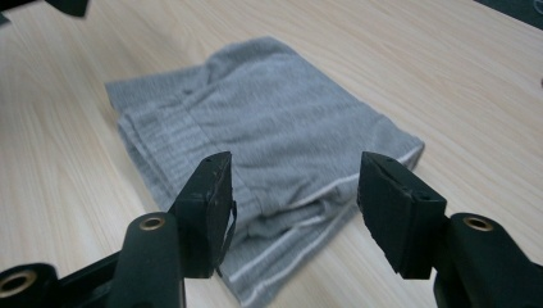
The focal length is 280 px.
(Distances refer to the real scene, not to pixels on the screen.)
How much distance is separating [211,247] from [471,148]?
27.0 centimetres

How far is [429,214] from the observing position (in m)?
0.067

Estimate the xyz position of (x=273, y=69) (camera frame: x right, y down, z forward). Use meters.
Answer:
(0.003, -0.083, 0.273)

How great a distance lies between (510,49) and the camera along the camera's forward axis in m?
0.325

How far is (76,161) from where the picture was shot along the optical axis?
0.821 ft

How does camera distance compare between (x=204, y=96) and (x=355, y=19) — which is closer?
(x=204, y=96)

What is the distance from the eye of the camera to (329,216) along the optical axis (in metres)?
0.205

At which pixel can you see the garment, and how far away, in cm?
(256, 148), 20.9 cm

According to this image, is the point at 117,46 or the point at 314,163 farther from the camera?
the point at 117,46

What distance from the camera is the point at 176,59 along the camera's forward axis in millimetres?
324

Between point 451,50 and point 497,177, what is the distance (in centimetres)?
17.0

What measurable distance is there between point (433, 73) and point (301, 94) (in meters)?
0.163

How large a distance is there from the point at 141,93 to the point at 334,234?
21.2 centimetres

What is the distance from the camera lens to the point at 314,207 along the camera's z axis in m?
0.202

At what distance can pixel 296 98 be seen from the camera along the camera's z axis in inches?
10.00

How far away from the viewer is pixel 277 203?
7.51 inches

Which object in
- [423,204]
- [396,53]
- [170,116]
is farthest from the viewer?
[396,53]

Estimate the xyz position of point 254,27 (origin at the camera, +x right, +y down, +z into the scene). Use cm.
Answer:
(-2.1, -16.3, 35.5)
